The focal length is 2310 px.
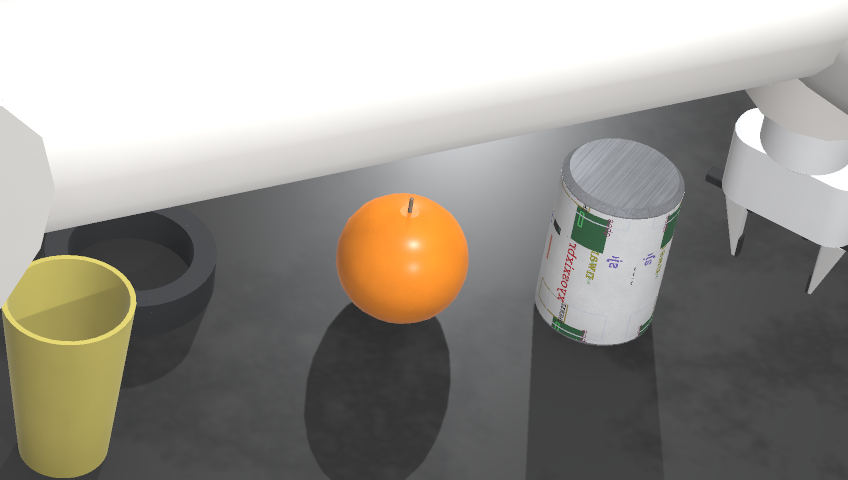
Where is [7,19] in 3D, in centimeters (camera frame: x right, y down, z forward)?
(-14.1, -7.5, 78.0)

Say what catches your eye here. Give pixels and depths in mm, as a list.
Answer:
- cup (67, 373): 1211 mm

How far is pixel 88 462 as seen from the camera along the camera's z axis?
1272 millimetres

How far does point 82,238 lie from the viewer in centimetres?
141.3

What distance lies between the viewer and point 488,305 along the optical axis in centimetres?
142.8

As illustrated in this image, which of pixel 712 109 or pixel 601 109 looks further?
pixel 712 109

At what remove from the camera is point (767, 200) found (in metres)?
1.25

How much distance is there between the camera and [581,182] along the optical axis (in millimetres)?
1355

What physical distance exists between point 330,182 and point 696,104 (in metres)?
0.28

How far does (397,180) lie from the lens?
4.958 feet

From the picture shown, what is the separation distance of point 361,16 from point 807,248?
70.2 centimetres

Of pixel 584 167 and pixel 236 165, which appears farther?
pixel 584 167

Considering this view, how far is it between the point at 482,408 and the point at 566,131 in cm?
28.5

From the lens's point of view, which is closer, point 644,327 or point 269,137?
point 269,137

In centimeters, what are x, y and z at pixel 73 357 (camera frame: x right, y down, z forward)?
(-18.3, 6.1, 120.2)

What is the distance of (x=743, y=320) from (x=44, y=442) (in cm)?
45.5

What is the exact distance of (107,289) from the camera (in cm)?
125.0

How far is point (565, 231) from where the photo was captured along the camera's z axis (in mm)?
1370
